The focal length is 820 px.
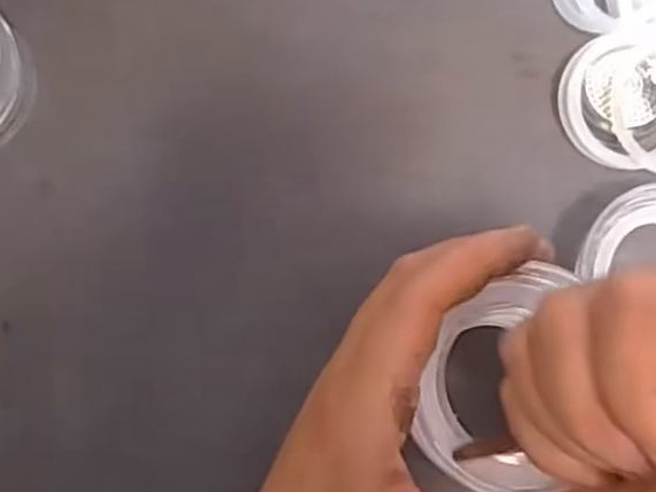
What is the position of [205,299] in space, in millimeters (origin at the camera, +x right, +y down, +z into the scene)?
(-48, 21, 335)

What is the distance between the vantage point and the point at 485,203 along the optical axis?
0.348 m

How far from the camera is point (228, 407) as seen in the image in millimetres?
328

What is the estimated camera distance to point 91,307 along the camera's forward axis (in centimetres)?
33.5

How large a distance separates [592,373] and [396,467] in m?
0.077

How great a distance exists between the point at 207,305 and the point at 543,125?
0.162 m

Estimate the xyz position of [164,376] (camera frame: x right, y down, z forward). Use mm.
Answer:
(-63, 50, 328)

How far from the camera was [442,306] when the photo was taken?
229mm

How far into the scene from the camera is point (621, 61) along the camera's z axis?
0.330 metres

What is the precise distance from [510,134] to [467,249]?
0.439 feet

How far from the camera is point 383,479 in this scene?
22.8 cm

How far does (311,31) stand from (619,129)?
0.451 ft

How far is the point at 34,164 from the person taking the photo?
352 millimetres

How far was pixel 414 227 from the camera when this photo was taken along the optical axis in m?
0.347

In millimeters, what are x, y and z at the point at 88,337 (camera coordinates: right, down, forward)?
(-94, 36, 336)

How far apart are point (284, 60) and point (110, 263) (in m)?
0.111

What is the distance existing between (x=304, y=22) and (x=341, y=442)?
195 mm

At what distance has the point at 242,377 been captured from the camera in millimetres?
332
